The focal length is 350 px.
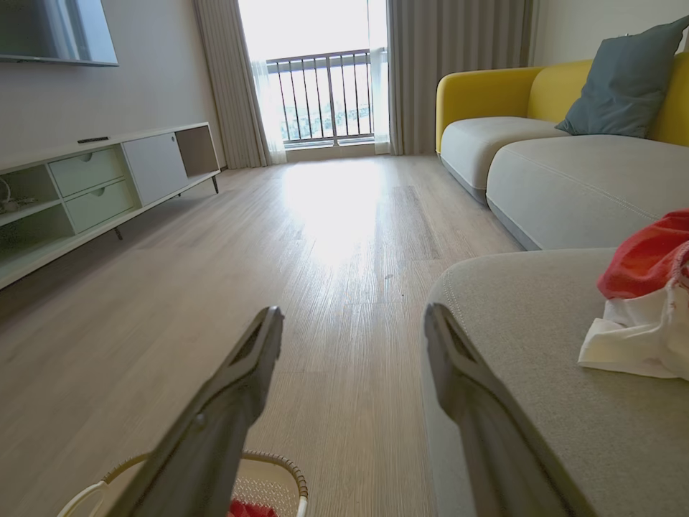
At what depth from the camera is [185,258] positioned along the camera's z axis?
1.516 m

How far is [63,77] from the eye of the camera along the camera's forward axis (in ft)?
5.610

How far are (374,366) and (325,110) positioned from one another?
3.069 metres

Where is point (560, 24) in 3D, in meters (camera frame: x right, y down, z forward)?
(1.524, -1.646, 2.427)

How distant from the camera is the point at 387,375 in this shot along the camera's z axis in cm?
80.0

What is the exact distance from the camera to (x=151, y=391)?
2.718ft

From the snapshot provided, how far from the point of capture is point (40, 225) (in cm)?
136.2

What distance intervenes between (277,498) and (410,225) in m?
1.271

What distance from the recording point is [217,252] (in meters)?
1.542

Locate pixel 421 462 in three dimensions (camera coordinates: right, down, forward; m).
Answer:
(0.133, 0.351, 0.610)

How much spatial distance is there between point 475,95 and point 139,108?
7.130ft

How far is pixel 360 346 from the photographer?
892 mm

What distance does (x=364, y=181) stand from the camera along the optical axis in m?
2.429

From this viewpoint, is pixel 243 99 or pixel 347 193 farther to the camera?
pixel 243 99

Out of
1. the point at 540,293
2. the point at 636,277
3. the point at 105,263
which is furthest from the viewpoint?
the point at 105,263

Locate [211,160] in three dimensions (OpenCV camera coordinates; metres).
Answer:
(-0.894, -0.658, 2.410)

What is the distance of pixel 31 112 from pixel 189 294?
1182 millimetres

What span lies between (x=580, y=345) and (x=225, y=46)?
351.6 cm

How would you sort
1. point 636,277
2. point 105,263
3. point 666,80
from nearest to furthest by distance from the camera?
point 636,277 < point 666,80 < point 105,263

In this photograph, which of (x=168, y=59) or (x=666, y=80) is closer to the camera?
(x=666, y=80)

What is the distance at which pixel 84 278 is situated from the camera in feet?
4.716

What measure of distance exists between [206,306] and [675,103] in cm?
168.3

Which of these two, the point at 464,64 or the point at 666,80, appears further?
the point at 464,64
